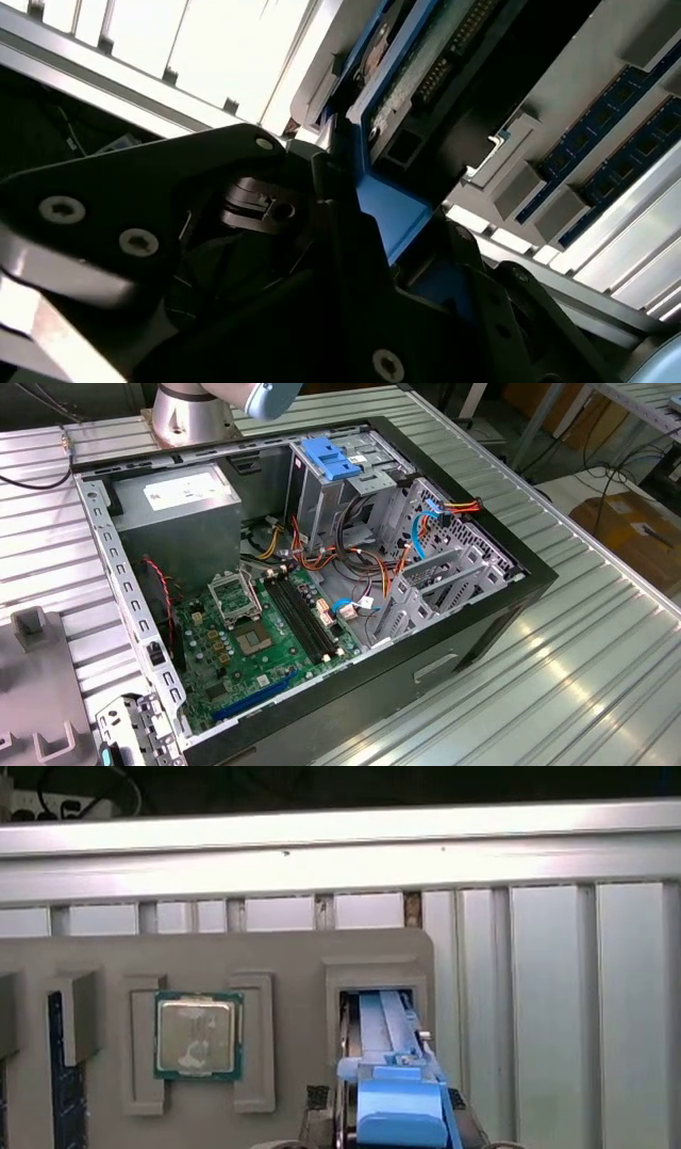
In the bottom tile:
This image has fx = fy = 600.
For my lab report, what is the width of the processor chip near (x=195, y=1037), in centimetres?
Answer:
3.7 centimetres
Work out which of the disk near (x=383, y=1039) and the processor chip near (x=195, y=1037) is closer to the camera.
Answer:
The disk
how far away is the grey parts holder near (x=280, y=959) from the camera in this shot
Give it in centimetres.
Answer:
26.1 centimetres
